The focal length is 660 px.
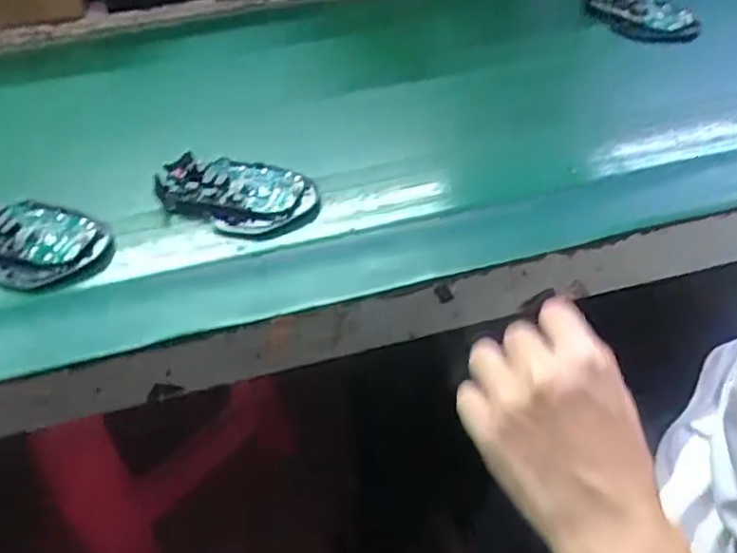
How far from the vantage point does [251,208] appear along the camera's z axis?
462mm

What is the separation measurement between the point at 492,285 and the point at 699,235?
0.507 feet

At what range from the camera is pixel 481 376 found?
1.114 ft

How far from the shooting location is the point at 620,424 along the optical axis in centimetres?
30.1

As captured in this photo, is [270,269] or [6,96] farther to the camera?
[6,96]

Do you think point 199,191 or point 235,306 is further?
point 199,191

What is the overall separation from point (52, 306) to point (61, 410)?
6.4 centimetres

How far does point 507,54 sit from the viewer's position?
0.685 meters

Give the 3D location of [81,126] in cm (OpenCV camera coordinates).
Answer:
(-36.9, -19.2, 84.4)

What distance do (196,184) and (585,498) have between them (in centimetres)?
32.5

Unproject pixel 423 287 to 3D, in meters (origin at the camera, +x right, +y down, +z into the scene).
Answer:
(0.033, 0.007, 0.406)

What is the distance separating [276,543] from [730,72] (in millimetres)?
929

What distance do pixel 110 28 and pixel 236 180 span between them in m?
0.464

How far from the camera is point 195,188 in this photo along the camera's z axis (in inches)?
18.44

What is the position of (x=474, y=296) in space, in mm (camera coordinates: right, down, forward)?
(68, 13, 428)

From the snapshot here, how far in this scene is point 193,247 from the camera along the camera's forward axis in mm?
433

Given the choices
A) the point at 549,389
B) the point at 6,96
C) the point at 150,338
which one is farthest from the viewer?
the point at 6,96

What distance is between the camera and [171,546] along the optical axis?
1047 millimetres

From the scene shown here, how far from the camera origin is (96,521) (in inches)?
38.76

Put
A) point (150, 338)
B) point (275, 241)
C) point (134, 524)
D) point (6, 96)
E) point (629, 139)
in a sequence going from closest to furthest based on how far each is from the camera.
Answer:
point (150, 338)
point (275, 241)
point (629, 139)
point (6, 96)
point (134, 524)

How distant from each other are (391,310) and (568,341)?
4.77 inches

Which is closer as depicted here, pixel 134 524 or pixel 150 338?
pixel 150 338

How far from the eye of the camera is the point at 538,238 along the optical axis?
0.424 metres
